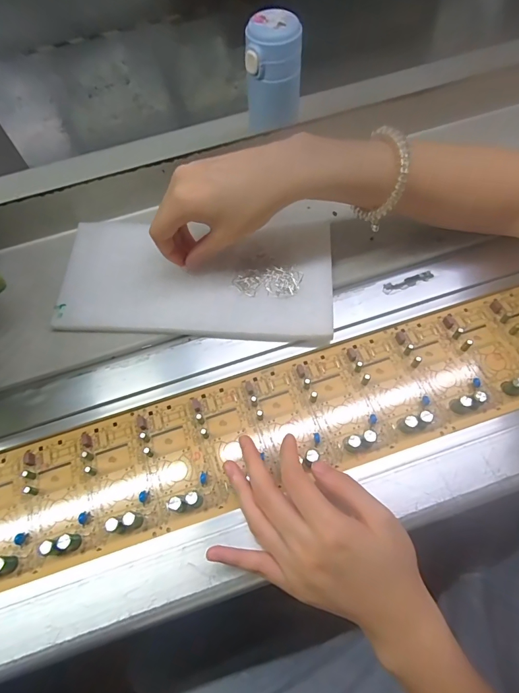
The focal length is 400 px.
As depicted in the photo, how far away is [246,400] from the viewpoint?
320 mm

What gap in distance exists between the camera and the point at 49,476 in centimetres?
30.0

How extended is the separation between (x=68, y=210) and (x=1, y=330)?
0.127 meters

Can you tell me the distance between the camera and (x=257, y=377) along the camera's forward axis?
32.8cm

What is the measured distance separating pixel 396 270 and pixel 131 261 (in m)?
0.245

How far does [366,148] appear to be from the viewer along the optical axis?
29.4cm

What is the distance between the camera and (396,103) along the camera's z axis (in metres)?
0.748

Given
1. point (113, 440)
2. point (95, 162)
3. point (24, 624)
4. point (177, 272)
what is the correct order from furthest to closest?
point (95, 162) > point (177, 272) > point (113, 440) > point (24, 624)

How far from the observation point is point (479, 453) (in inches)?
11.07

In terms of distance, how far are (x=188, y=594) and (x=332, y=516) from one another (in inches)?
4.20

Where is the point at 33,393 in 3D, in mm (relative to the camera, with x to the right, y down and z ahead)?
(-185, 39, 321)

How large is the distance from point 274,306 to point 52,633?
0.888 ft

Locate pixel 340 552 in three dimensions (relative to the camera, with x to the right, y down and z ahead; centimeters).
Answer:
(4.6, 11.7, 22.7)

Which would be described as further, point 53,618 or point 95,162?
point 95,162

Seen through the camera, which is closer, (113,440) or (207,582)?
(207,582)

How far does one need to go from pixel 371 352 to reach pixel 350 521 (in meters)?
0.146

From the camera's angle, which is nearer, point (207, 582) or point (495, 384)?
point (207, 582)

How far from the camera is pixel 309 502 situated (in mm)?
239

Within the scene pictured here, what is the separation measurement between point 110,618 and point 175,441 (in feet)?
0.385

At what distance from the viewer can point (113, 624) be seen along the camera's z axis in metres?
0.248

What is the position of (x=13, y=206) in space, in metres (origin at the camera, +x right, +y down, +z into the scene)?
(-0.222, -0.126, 0.353)

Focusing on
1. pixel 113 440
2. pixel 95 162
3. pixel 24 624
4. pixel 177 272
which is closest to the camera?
pixel 24 624

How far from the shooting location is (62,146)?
1846 millimetres
